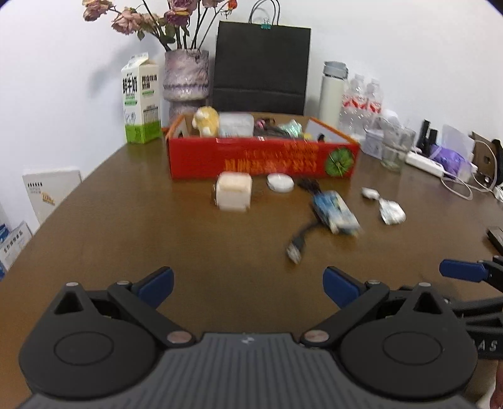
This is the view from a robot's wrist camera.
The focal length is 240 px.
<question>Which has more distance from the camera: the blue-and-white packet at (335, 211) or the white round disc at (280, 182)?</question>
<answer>The white round disc.</answer>
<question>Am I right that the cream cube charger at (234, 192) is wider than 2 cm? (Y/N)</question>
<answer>Y.</answer>
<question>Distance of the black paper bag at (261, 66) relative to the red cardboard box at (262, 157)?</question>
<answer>About 34.5 cm.</answer>
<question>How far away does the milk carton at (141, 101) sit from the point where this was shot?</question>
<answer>About 47.5 cm.</answer>
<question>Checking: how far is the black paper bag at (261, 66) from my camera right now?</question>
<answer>About 53.4 cm.</answer>
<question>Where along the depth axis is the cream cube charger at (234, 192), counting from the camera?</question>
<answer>About 28.7 cm.</answer>
